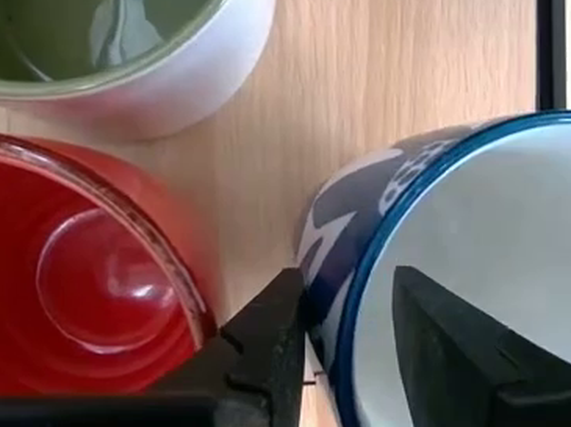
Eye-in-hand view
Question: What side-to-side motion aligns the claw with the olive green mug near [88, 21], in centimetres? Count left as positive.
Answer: 9.3

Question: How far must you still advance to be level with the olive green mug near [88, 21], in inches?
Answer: 4.3

